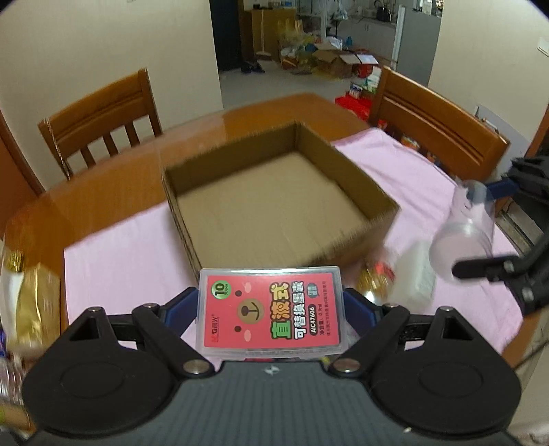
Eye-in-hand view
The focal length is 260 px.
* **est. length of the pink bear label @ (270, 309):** 7.2 centimetres
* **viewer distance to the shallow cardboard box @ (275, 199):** 38.7 centimetres
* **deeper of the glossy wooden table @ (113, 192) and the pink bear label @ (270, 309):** the glossy wooden table
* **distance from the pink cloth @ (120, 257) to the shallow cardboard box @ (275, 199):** 25.7 centimetres
